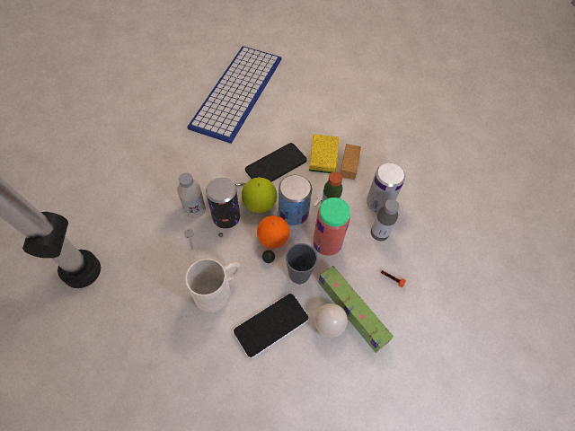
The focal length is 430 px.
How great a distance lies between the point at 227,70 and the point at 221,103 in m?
0.138

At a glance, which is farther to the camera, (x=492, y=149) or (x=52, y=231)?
(x=492, y=149)

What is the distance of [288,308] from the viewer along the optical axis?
0.901 m

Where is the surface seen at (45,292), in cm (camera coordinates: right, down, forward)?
(-52.0, 16.5, 91.5)

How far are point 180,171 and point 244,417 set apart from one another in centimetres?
60.2

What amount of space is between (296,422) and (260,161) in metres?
0.613

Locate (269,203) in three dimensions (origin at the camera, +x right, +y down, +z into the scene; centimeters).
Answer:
(-4.2, -2.8, 97.9)

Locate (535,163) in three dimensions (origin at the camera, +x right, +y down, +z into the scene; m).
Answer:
(0.654, -0.136, 1.125)

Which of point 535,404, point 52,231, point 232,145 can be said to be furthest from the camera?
point 232,145

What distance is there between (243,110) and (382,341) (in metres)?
0.703

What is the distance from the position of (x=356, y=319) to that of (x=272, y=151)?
496mm

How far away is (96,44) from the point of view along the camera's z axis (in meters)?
1.321

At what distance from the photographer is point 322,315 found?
843 millimetres

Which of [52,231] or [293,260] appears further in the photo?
[293,260]

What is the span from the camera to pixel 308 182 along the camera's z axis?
943 mm

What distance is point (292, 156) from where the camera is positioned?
1107 mm

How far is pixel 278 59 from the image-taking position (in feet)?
4.216

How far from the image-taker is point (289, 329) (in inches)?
34.58

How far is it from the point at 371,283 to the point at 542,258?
40.8 cm

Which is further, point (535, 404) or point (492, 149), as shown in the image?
point (492, 149)

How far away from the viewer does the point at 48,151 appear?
1.106 m

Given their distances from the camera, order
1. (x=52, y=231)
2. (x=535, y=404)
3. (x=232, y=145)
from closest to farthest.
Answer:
(x=52, y=231) → (x=535, y=404) → (x=232, y=145)

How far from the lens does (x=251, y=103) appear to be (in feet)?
3.906
